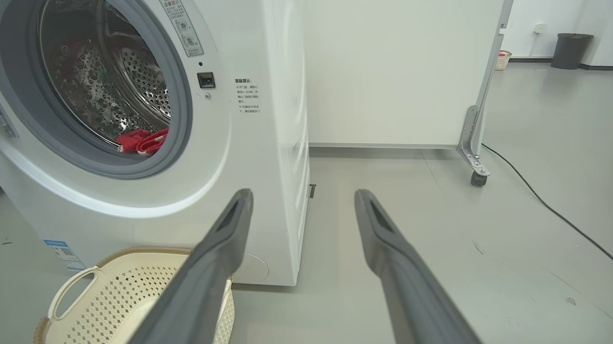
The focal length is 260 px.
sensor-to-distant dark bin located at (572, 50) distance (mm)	2123
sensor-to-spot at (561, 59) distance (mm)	2205
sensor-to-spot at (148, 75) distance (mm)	669
